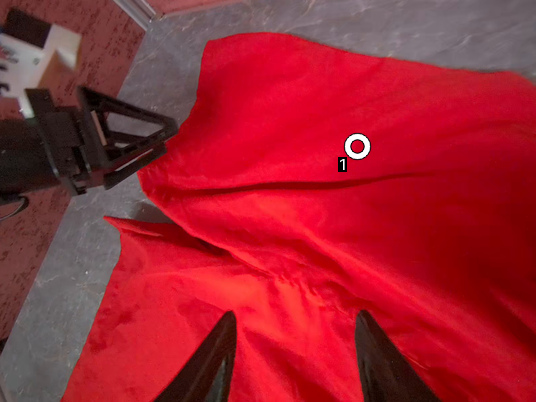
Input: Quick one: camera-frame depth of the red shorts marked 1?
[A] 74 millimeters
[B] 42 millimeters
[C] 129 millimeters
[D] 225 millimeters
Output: D
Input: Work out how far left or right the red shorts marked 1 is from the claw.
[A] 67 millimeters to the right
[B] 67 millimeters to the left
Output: A
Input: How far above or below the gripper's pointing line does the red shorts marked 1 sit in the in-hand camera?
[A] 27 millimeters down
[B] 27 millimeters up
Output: B
